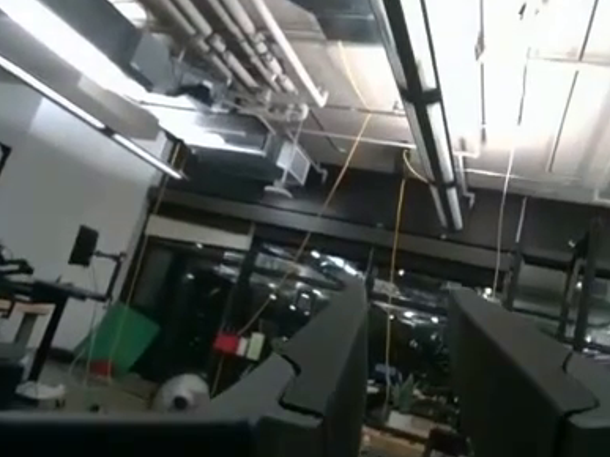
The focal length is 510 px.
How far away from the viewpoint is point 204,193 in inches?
225.55

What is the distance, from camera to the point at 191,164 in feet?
19.02

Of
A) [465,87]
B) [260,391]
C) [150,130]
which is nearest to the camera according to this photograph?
[260,391]

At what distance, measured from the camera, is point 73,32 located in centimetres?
343.9

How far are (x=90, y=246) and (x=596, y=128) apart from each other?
4130 millimetres

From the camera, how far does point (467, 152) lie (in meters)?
4.21

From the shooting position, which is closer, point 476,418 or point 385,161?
point 476,418

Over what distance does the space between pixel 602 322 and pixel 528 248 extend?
0.88 m

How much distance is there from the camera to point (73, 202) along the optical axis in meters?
4.80

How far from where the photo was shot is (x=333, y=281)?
5019mm

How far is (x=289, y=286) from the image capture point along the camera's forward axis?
5148 mm

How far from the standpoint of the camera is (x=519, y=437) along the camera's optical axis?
6.8cm

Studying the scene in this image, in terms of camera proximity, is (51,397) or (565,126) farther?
(51,397)

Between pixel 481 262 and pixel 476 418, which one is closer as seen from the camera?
pixel 476 418

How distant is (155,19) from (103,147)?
66.54 inches

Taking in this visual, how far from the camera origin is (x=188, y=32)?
3741 millimetres

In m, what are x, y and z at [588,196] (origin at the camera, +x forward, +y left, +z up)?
(4.149, -2.450, 0.280)

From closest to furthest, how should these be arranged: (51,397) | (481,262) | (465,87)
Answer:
(465,87) < (51,397) < (481,262)

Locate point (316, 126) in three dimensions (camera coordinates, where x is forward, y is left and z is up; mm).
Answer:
(4666, -112, 925)

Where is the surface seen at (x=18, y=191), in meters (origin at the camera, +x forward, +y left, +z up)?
(4.399, 2.301, 0.301)

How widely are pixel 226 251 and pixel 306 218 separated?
0.92 meters

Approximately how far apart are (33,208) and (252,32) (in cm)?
243.1

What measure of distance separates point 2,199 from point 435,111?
3432 mm
